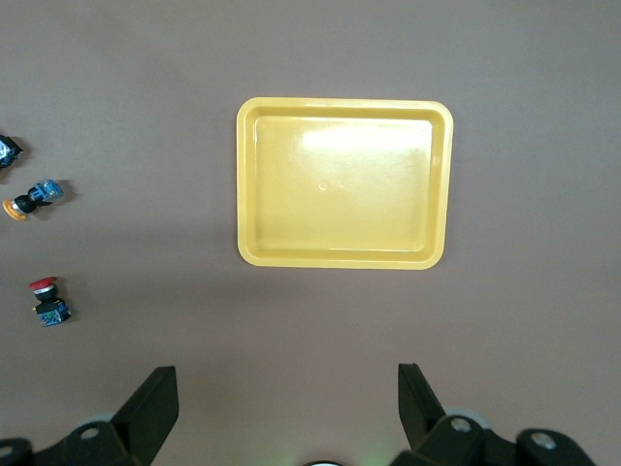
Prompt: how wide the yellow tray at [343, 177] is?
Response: I'd say 33.2 cm.

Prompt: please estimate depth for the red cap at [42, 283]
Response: I'd say 62.8 cm.

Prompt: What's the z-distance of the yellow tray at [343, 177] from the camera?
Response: Somewhere near 61.5 cm.

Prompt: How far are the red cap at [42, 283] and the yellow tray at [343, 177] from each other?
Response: Somewhere around 53.8 cm.

